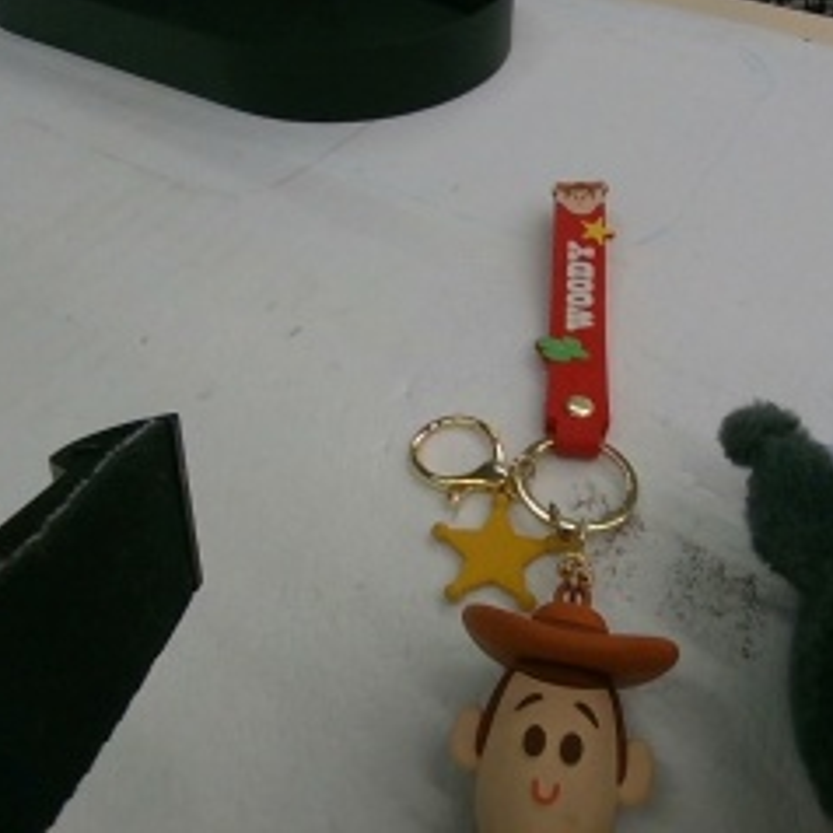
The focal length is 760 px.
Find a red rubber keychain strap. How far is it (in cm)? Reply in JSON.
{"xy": [572, 351], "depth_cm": 21.1}
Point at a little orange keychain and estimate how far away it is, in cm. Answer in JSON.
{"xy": [547, 750], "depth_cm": 12.3}
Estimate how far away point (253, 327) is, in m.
0.227
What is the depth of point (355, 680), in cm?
15.8
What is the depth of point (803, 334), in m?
0.226
